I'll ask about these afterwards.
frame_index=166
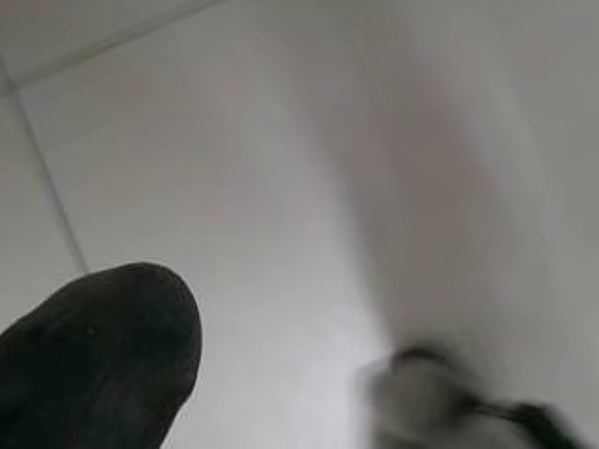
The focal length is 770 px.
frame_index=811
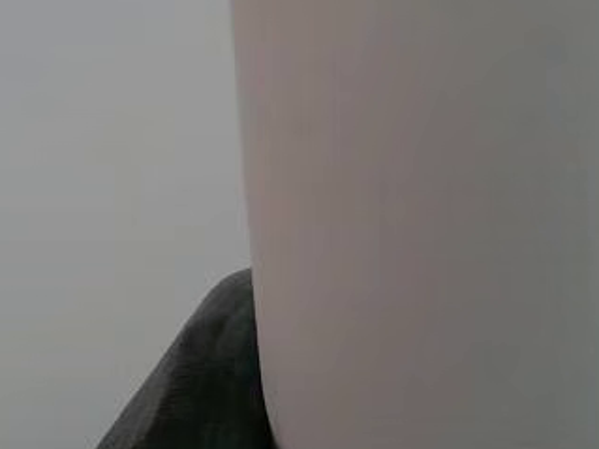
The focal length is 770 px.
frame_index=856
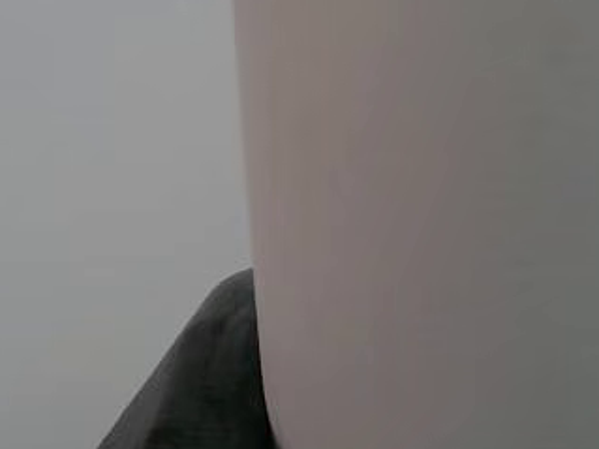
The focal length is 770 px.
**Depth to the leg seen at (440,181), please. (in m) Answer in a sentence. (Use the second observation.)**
The distance from the camera to the leg seen at (440,181) is 0.05 metres.

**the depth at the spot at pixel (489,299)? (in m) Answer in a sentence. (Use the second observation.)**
As far as I can tell, the spot at pixel (489,299) is 0.05 metres from the camera.

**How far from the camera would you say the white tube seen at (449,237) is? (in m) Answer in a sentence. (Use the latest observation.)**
The white tube seen at (449,237) sits 0.05 metres from the camera.

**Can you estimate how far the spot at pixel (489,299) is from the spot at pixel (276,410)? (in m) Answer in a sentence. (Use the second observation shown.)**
The actual distance between the spot at pixel (276,410) and the spot at pixel (489,299) is close to 0.02 metres.

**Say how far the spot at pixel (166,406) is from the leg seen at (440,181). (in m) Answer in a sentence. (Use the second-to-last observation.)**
distance from the spot at pixel (166,406) to the leg seen at (440,181) is roughly 0.03 metres

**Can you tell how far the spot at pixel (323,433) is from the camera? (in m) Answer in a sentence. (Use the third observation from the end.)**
The photo places the spot at pixel (323,433) at a depth of 0.61 metres.

